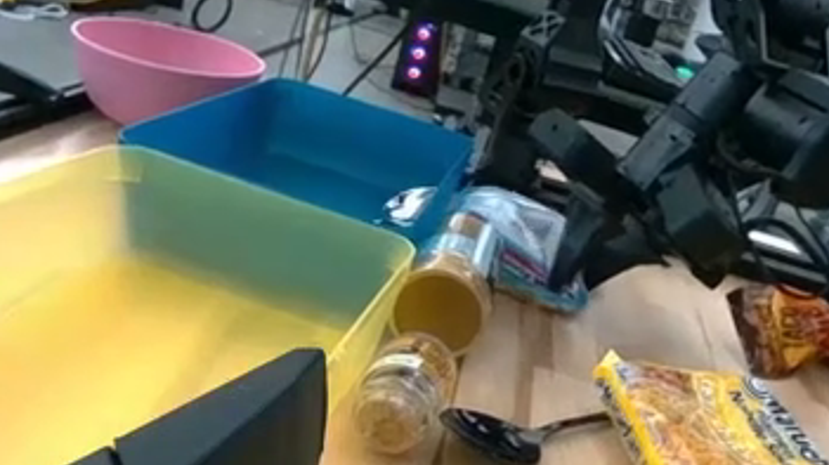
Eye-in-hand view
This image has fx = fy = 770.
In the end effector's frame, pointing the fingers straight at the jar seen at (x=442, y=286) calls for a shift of 5.5 cm to the left and 11.5 cm down.
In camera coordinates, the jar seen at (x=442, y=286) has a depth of 43.6 cm.
